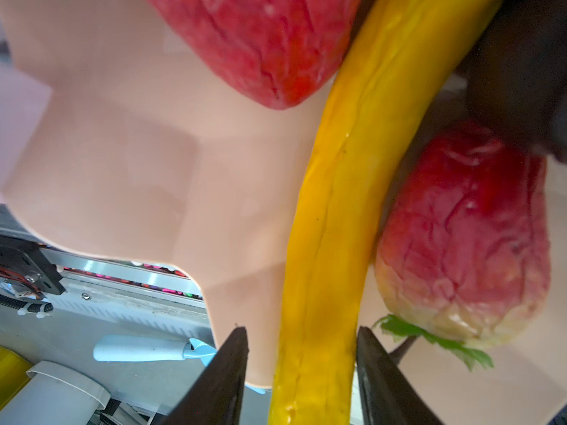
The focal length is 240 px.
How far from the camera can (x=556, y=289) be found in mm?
83

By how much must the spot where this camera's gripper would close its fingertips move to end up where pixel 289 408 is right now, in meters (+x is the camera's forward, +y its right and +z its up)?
(-0.012, -0.004, -0.015)

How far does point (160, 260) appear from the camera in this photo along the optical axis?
0.101 metres

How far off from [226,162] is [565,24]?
0.097 metres

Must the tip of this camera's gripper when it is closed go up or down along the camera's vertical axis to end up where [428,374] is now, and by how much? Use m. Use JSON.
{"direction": "down", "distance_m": 0.019}

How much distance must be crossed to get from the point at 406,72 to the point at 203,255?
0.096m

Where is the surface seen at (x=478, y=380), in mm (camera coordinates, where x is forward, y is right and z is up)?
(97, 83, -67)

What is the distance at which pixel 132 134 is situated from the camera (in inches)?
3.35

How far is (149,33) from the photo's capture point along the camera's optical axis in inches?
2.85

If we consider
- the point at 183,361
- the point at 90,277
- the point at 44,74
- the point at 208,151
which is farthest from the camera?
the point at 183,361

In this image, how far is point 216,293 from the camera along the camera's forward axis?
0.109 m

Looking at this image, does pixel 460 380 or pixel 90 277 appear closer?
pixel 460 380

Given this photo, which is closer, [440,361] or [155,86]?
[155,86]

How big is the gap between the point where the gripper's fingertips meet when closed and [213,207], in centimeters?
6.2

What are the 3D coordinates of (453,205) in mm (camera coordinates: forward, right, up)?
(67, 50, 2)

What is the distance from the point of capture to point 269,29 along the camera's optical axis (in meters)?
0.048

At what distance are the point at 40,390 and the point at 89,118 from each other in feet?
2.231

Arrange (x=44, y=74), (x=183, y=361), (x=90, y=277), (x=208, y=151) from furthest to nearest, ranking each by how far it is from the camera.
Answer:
1. (x=183, y=361)
2. (x=90, y=277)
3. (x=208, y=151)
4. (x=44, y=74)

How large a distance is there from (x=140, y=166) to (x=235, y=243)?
0.046 metres

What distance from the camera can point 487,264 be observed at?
0.206ft

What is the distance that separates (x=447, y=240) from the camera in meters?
0.066

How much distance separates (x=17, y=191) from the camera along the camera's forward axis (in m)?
0.076

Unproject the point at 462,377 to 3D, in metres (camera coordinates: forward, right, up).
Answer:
(0.099, 0.077, -0.066)

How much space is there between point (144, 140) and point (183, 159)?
0.046 ft

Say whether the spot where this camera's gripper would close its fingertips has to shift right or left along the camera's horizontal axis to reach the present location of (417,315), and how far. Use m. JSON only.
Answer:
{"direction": "right", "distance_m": 0.037}

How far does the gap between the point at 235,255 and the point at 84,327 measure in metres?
0.372

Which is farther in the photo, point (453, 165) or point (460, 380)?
point (460, 380)
